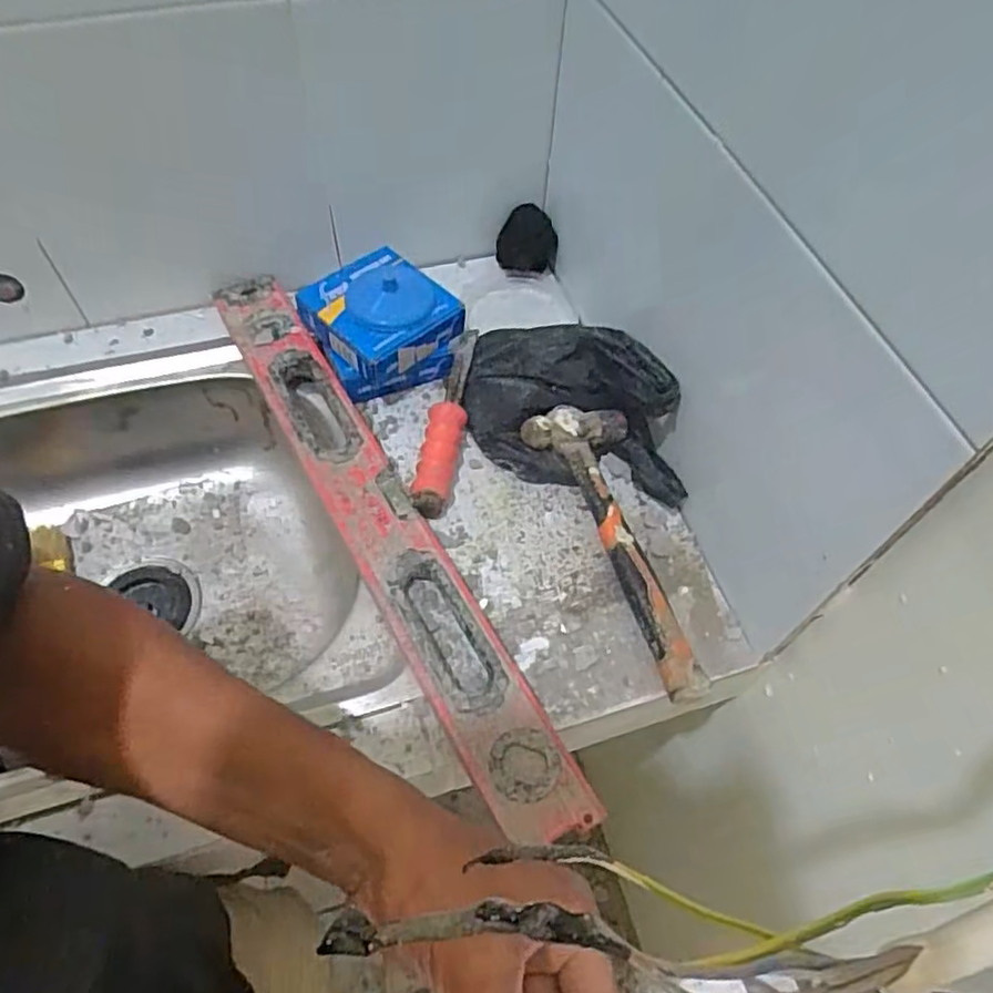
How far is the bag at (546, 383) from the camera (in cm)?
60.7
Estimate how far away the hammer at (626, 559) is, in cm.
54.9
